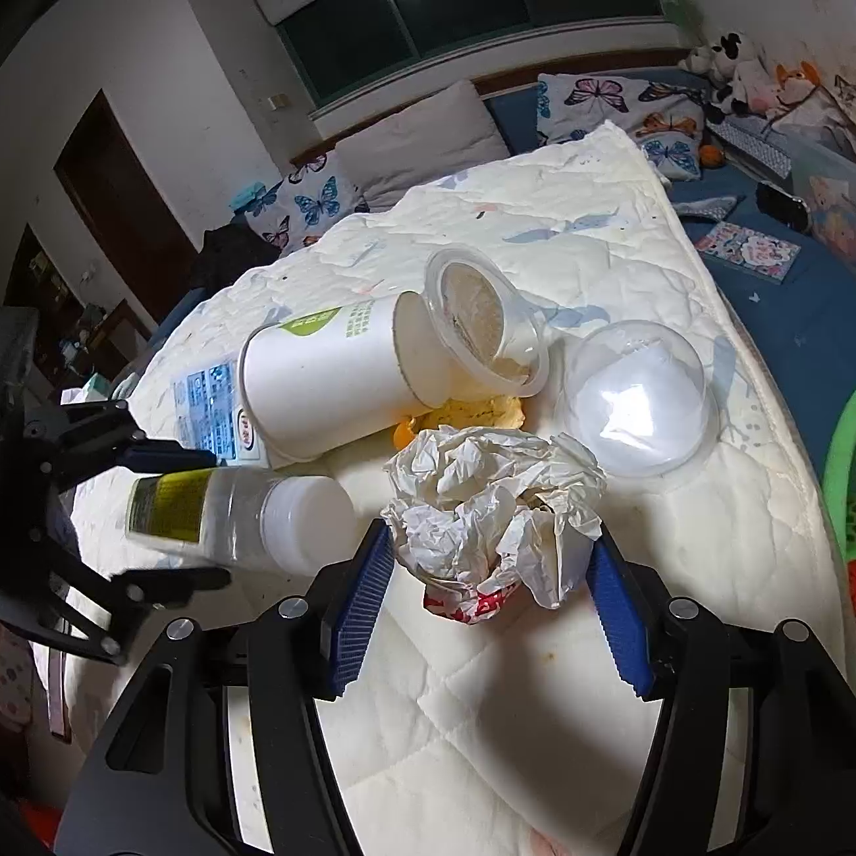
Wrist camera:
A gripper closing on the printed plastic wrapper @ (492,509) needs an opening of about 5.8 cm.
